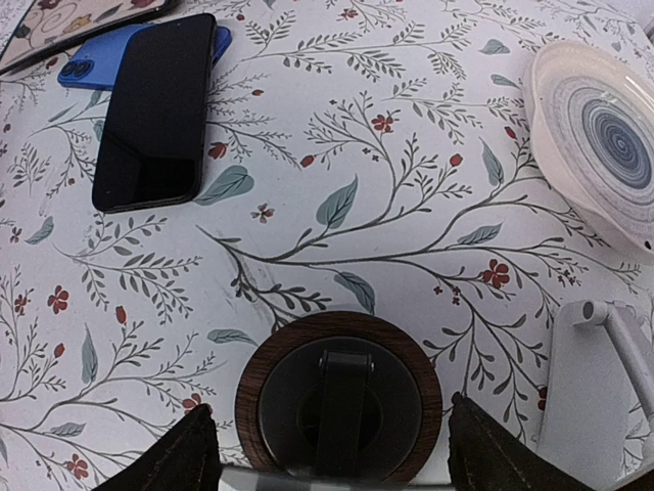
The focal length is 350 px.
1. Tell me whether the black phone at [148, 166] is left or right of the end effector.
left
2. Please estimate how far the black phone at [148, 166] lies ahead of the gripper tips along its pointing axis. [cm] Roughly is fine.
~11 cm
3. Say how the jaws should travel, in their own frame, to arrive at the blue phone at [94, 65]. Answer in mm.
183 mm to the left, 125 mm up and 184 mm forward
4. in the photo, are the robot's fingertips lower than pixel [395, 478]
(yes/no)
no
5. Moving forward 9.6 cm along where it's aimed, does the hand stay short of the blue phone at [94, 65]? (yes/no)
yes
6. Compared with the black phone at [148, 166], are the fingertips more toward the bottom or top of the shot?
bottom
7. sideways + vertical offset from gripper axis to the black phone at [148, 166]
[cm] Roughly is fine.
10 cm to the left and 5 cm up
